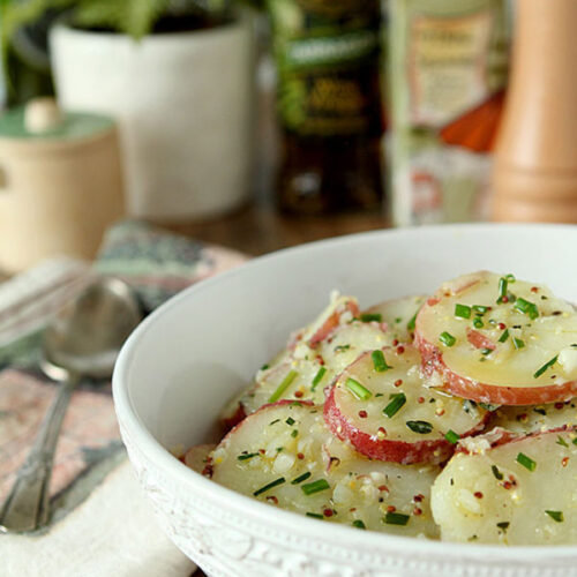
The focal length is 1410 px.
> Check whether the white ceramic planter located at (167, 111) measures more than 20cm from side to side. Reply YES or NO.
NO
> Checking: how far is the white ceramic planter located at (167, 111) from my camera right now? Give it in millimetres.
906mm
